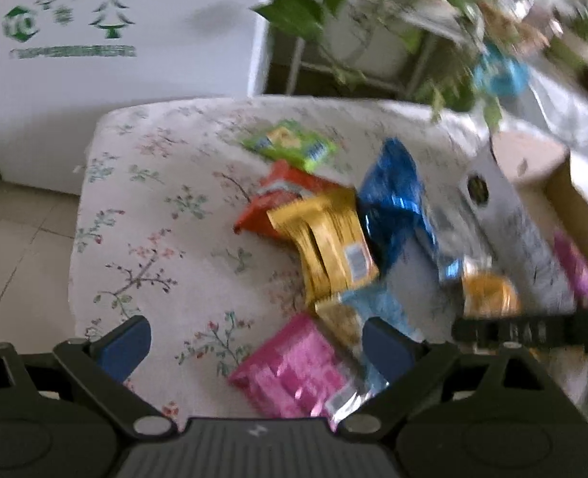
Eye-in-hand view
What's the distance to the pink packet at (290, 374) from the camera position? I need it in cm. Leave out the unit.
20.8
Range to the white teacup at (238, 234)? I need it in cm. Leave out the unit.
Not found.
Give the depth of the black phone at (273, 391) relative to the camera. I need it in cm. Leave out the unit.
Not in frame.
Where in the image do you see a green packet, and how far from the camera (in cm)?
(290, 145), 36.1cm
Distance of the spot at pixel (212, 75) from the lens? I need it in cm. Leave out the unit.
40.1
